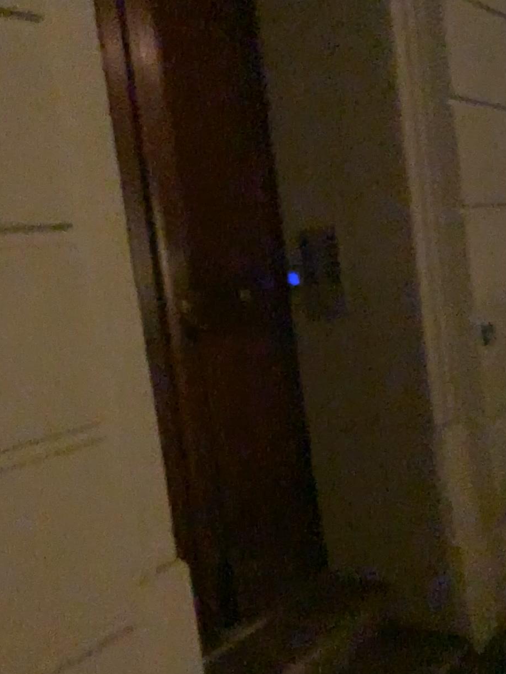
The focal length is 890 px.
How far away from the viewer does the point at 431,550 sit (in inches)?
124

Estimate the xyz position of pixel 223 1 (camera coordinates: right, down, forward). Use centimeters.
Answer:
(-11, -121, 325)

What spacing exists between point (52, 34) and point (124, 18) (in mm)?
1159

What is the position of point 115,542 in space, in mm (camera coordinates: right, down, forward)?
(-271, 405, 1733)

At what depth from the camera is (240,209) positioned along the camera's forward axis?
3239 millimetres

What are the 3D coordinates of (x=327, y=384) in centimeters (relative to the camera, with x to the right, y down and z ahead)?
(27, 17, 330)

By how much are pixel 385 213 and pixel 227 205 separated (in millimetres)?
552

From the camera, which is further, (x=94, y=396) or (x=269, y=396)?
(x=269, y=396)

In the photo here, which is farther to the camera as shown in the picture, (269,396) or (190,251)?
(269,396)

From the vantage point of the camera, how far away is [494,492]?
342 cm

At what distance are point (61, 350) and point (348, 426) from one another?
1.80 metres

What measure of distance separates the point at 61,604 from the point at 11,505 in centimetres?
22

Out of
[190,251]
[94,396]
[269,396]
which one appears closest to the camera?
[94,396]

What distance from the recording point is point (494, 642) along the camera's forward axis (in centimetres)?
313

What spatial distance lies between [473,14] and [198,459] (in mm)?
2055

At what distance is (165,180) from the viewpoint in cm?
288

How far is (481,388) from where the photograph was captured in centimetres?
340

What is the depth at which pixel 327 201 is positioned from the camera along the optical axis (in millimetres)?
3203

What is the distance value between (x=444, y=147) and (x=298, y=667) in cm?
187

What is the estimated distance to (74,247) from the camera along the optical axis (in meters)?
1.70

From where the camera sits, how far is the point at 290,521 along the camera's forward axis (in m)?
3.34

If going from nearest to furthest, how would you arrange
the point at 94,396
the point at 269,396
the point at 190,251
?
the point at 94,396 < the point at 190,251 < the point at 269,396
